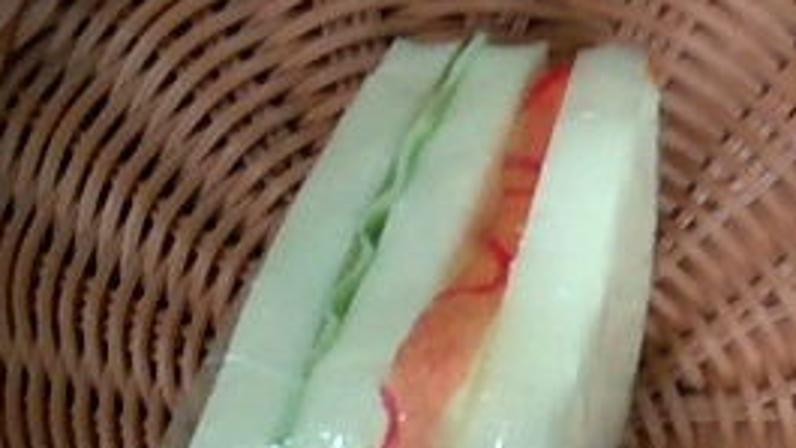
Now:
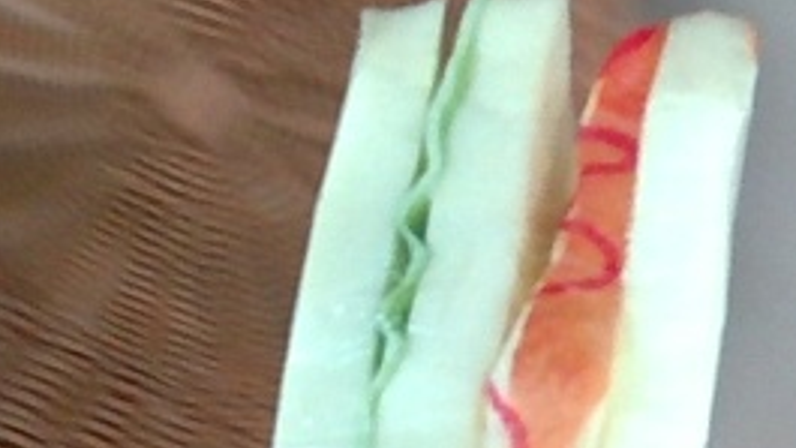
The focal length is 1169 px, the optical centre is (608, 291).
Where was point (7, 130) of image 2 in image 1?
[104, 367]
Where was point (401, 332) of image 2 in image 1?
moved
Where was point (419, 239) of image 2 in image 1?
moved
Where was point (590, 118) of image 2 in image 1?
moved
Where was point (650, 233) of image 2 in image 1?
moved
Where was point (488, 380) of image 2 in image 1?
moved
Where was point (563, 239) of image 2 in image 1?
moved
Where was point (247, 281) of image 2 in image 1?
out of view
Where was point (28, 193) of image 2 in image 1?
out of view
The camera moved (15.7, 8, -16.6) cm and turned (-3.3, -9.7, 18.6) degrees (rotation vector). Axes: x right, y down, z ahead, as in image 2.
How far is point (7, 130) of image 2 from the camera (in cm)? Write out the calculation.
Match in image 1: (104, 367)
Lens distortion: small
With the camera's turn undone = (104, 367) rotated by (3.3, 9.7, -18.6) degrees = (360, 415)
Parallax in x = 360 - 7 = 353 px
Pixels from centre = 360 - 608 = -248 px
Depth = (focal length * move right - pixels from centre * move ahead) / parallax = (1169 * 15.7 - (-248) * (-16.6)) / 353 = (18353.3 - 4116.8) / 353 = 14236.5 / 353 = 40.3 cm
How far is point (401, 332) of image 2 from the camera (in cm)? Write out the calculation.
Match in image 1: it moved, so can't triangulate
Depth by eye ~ 11.8 cm
